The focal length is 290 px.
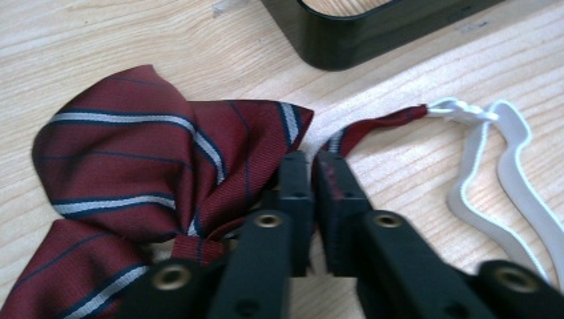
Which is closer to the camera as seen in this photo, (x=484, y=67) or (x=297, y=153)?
(x=297, y=153)

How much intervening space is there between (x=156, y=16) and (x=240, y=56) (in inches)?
2.15

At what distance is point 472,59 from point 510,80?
19 millimetres

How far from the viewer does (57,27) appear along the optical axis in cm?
15.2

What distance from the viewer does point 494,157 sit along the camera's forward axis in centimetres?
11.6

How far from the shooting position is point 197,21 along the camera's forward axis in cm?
15.0

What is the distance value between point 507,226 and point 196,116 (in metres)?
0.122

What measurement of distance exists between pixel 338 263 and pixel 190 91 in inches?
3.95

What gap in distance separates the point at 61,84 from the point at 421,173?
0.167 meters

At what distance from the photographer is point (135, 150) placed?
0.096m

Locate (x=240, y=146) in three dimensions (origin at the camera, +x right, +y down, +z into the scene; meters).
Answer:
(-0.015, -0.005, 0.103)

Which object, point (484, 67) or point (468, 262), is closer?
point (468, 262)

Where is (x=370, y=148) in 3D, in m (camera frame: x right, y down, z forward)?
(0.036, -0.005, 0.119)

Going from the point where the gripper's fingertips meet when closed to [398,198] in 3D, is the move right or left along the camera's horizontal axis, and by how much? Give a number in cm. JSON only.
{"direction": "right", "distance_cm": 3.5}

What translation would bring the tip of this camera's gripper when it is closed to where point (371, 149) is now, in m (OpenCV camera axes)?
(0.027, -0.012, 0.006)

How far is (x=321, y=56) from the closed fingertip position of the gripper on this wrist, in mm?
56

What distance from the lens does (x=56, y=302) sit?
0.081 m

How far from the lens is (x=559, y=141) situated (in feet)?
0.387

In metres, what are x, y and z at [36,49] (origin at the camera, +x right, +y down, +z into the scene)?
(-0.125, -0.056, 0.146)

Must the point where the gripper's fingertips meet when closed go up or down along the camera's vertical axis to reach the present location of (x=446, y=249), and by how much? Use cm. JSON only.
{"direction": "down", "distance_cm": 2.5}

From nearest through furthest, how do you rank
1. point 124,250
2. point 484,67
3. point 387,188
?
point 124,250
point 387,188
point 484,67

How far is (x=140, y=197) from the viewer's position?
93mm

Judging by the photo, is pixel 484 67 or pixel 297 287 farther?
pixel 484 67

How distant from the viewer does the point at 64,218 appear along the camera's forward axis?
95 millimetres

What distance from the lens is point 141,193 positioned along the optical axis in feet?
0.307

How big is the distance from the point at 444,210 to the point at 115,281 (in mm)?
114

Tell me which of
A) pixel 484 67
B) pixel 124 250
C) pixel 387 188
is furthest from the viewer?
pixel 484 67
